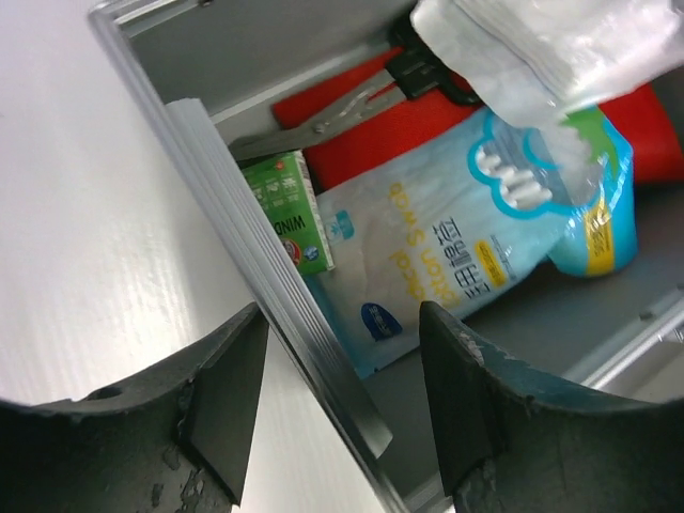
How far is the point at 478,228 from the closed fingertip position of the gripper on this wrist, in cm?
6.4

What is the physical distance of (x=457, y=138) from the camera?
7.08 inches

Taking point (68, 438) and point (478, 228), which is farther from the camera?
point (478, 228)

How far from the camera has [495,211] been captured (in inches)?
6.56

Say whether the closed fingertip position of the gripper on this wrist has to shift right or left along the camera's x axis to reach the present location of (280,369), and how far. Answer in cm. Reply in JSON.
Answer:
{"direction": "left", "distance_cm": 3.4}

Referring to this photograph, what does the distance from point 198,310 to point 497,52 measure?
18.3cm

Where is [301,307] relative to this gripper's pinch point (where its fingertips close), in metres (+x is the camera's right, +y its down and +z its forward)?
(-0.010, -0.005, -0.036)

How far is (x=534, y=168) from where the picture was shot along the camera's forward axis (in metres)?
0.170

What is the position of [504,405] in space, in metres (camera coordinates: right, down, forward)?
(0.026, 0.025, 0.069)

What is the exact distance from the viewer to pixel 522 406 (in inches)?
2.45

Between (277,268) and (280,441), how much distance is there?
0.150 metres

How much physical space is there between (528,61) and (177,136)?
14.3 cm

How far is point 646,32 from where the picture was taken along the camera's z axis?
17.6 centimetres

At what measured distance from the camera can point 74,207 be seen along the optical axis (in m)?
0.190

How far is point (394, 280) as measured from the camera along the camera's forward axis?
0.571 feet

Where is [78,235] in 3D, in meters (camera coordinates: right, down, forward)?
(-0.125, -0.009, 0.191)

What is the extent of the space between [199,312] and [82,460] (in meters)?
0.166

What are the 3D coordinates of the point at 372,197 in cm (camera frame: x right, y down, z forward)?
(1.0, -2.5, 18.1)

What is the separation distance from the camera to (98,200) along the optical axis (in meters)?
0.193

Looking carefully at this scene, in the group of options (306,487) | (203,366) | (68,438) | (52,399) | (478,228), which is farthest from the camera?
(306,487)

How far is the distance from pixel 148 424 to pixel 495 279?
13.8 cm

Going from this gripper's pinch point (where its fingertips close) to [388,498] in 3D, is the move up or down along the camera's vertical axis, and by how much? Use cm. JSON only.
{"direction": "down", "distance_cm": 4.6}

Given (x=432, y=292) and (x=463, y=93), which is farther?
(x=463, y=93)

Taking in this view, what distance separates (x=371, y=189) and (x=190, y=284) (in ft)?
0.333

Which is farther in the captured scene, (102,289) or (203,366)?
(102,289)

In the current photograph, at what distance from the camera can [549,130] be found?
17.0 cm

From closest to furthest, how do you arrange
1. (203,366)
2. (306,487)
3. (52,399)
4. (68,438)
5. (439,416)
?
1. (68,438)
2. (203,366)
3. (439,416)
4. (52,399)
5. (306,487)
